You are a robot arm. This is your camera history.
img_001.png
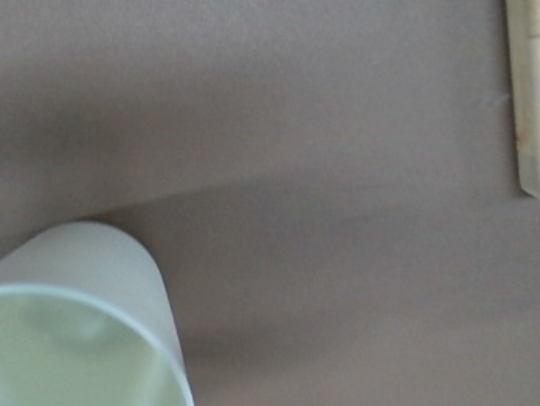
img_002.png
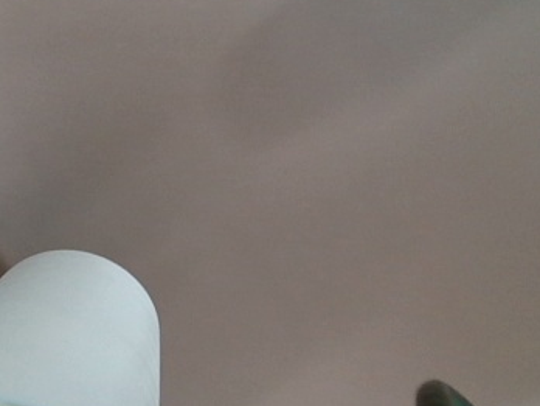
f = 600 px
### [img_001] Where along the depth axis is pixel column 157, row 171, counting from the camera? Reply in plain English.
Estimated at 0.204 m.

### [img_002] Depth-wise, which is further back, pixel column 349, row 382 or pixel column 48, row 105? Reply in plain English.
The more distant is pixel column 349, row 382.

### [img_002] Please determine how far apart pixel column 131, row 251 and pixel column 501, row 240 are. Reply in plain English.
approx 0.224 m

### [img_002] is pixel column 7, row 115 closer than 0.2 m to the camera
No.

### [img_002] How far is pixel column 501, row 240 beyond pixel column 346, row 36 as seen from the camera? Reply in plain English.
About 0.059 m.

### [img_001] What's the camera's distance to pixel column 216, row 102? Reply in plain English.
The depth is 0.201 m.

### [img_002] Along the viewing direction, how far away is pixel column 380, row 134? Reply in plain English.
Maybe 0.346 m.

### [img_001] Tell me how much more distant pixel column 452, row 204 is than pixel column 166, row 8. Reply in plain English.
Around 0.031 m, I think.

